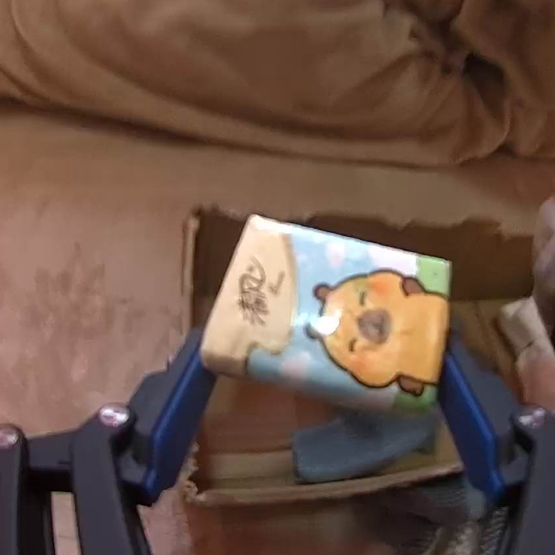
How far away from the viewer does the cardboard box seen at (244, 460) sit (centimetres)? Its depth is about 16.9 centimetres.
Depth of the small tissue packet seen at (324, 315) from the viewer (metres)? The depth is 0.103 metres.
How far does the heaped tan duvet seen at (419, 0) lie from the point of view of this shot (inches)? It's roughly 12.5 inches from the lens.
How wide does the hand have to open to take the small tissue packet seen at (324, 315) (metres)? 0.044 metres, roughly.
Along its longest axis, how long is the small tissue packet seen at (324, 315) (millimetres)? I make the small tissue packet seen at (324, 315) about 63 millimetres.
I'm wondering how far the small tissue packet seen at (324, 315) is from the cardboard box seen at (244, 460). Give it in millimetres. I get 116 millimetres.
